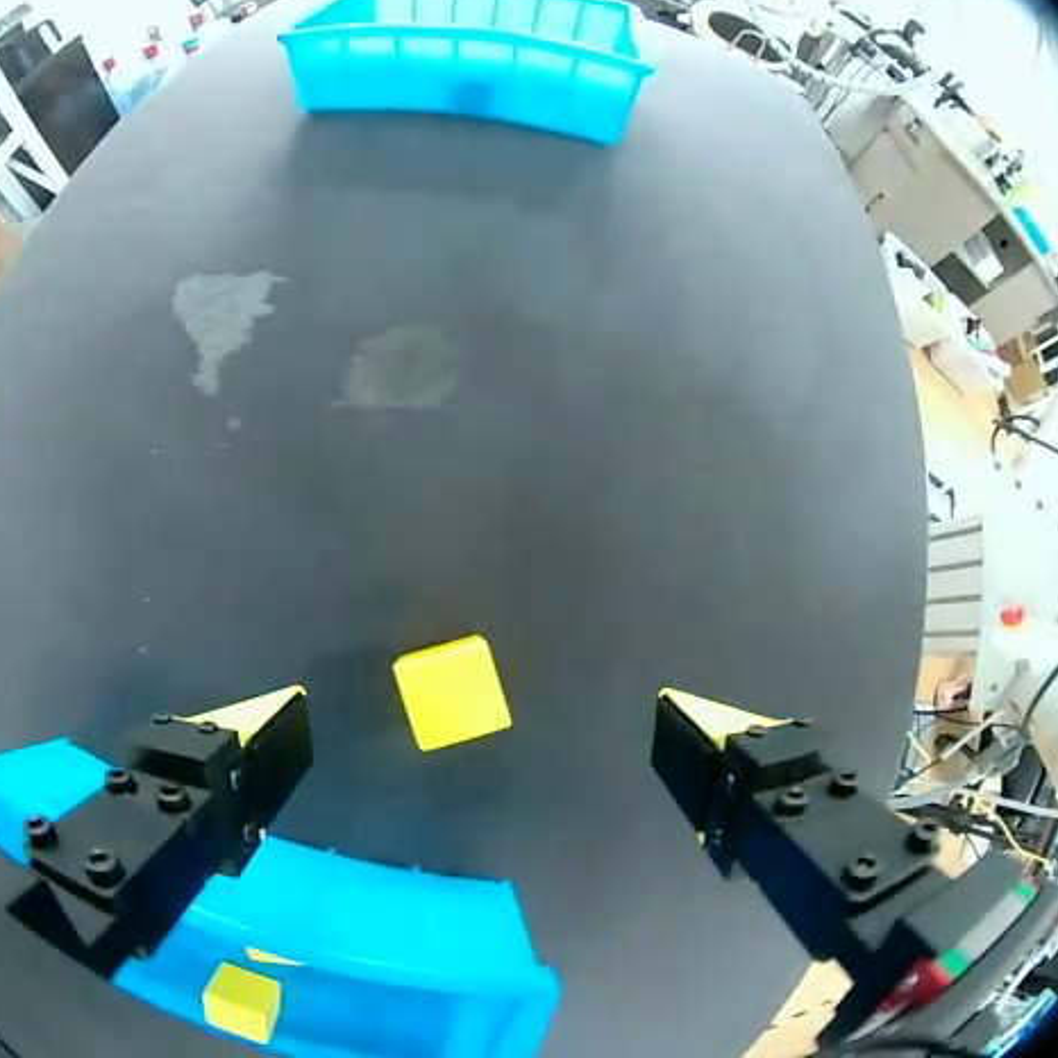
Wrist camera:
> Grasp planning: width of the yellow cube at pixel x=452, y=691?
3.1cm
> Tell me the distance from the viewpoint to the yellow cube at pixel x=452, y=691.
14.2cm
